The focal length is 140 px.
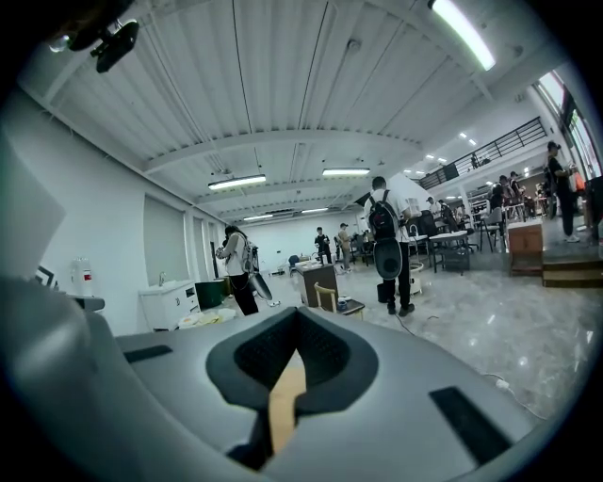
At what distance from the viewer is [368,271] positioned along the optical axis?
3945 millimetres

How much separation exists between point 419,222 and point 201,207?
6296 mm

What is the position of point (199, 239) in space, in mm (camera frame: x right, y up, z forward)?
(-3147, -54, 3981)

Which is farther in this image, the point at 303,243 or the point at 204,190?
the point at 303,243

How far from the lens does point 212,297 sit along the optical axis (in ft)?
9.245

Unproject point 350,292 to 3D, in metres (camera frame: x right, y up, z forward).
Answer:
(1.039, -1.109, 2.708)

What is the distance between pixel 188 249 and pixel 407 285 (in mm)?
4703

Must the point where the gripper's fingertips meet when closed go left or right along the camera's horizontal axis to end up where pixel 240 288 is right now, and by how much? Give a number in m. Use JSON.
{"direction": "left", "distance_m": 0.740}

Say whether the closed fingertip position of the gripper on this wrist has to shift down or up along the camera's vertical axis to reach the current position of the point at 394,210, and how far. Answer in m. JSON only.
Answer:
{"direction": "up", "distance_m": 0.375}

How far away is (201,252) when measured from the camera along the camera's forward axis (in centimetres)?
396.0

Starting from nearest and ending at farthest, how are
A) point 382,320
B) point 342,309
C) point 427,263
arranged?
1. point 342,309
2. point 382,320
3. point 427,263

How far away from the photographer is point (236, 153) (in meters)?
2.233

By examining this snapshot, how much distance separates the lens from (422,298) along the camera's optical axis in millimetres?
1642

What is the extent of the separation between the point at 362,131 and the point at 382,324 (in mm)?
3040

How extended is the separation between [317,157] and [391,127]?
1.578m

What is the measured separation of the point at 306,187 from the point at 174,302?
3957 millimetres

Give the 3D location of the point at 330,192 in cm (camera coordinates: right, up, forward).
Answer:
(103.8, 151.0, 455.4)

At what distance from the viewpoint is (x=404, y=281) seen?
1.482 m

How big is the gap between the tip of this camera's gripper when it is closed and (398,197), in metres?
1.926

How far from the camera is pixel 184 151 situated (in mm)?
1655

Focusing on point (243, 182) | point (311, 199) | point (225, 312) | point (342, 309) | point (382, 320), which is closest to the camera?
point (342, 309)

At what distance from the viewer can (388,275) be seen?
1481 millimetres

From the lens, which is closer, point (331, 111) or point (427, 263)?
point (331, 111)

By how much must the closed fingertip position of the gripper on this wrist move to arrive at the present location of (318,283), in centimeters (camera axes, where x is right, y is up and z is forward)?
(29.0, -60.0, 185.2)

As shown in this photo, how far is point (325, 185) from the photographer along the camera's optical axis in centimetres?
398.8

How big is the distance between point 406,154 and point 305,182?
276.1 centimetres

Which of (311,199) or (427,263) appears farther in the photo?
(311,199)
